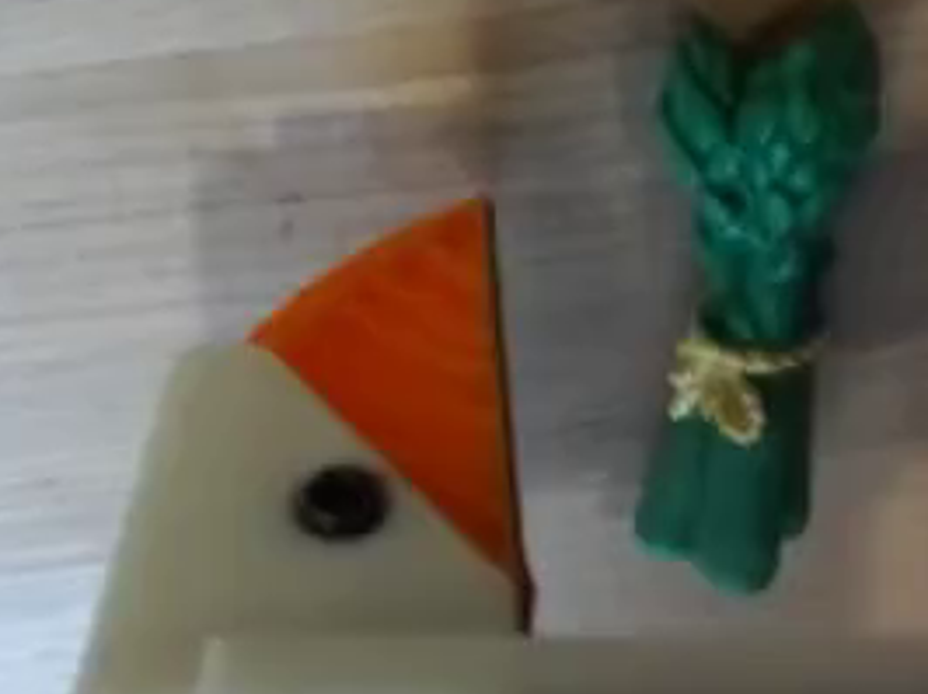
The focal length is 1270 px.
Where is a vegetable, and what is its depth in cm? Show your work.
Pixel: (755, 333)
Edges: (744, 591), (773, 20)
Span in the image = √((773 − 744)² + (591 − 20)²) = 572 px
True span ≈ 9.6 cm
Depth = focal length × true span / span in the image = 1270 × 9.6 / 572 = 21.3 cm
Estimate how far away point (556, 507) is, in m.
0.23
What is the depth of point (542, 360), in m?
0.22
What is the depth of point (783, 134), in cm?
18.0
